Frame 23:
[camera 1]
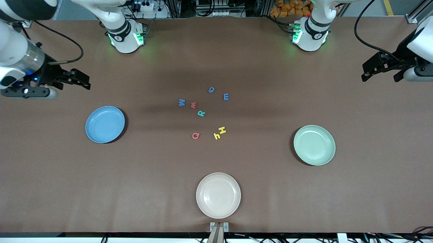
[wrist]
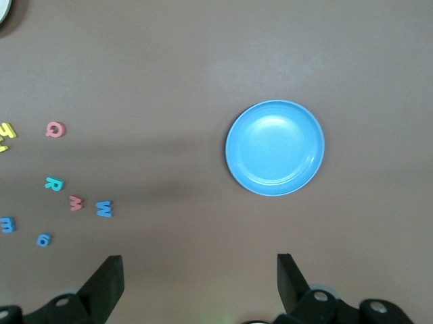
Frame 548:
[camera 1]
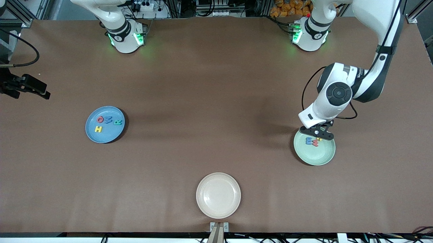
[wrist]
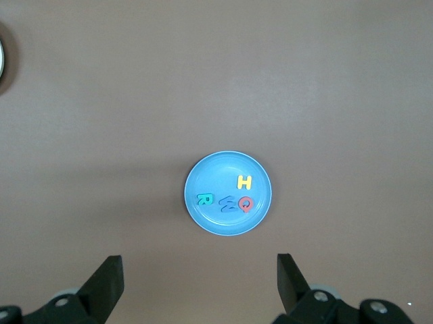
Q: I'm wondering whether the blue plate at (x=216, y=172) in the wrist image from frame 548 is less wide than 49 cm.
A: yep
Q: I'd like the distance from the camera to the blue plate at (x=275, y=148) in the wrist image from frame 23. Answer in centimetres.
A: 54.5
